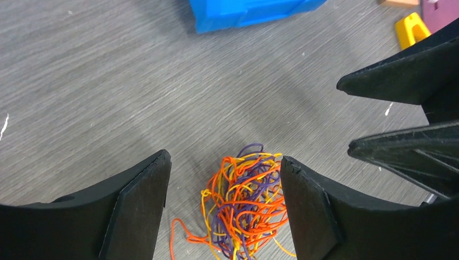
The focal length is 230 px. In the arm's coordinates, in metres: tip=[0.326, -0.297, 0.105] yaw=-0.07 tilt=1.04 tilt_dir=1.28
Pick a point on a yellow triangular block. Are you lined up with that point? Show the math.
Yellow triangular block: at (412, 30)
Where the gripper would land if lowered straight down: (193, 160)
Gap right in the image ~ 0.342 m
Gap up in the image ~ 0.205 m
Image right, in the arm's axes = (cos(yaw), sin(yaw)) = (cos(-0.07), sin(-0.07)) = (0.998, -0.070)
Image up, in the arm's axes = (-sin(yaw), cos(yaw)) = (0.070, 0.998)
Move = gap right * image right + gap up * image up = 0.342 * (0.998, -0.070) + 0.205 * (0.070, 0.998) = (0.356, 0.181) m
Goal = tip + move = (0.326, -0.297) + (0.356, 0.181) = (0.682, -0.116) m
Distance to move = sqrt(0.356**2 + 0.181**2) = 0.399 m
Lined up (within 0.02 m)? 0.399 >= 0.02, so no
